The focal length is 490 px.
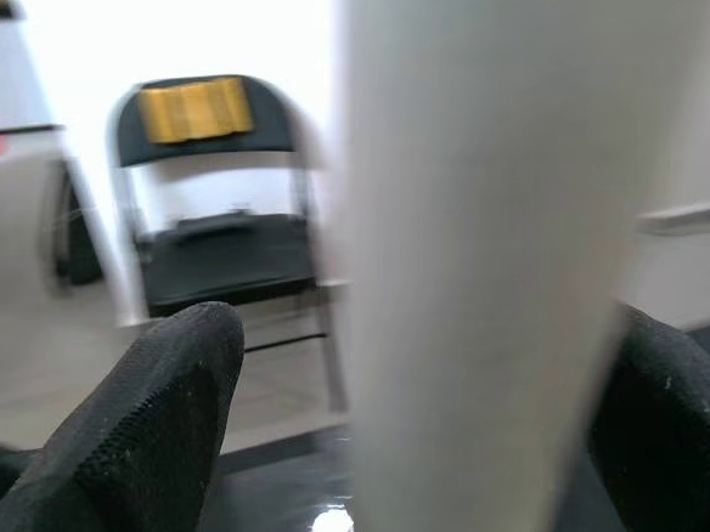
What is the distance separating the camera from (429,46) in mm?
40

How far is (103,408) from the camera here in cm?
6.3

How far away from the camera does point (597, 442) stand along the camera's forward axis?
0.247ft

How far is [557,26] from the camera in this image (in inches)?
1.53

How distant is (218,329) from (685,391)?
71 mm

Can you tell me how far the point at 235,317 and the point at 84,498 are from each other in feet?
0.147

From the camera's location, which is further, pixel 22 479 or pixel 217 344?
pixel 217 344

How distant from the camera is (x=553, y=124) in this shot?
0.138 feet

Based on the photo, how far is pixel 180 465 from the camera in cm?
6.9

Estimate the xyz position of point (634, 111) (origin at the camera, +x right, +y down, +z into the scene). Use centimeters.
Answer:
(2.4, -1.3, 4.3)

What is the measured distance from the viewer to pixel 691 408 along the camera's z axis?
64 millimetres

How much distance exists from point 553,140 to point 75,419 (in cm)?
6.4

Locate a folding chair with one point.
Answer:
(230, 262)

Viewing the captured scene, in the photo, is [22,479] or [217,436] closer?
[22,479]

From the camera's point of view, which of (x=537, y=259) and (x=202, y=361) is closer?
(x=537, y=259)

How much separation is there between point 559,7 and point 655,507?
67mm

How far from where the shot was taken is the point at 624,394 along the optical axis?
70 mm

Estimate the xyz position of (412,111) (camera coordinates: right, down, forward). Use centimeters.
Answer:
(0.5, -1.3, 4.3)
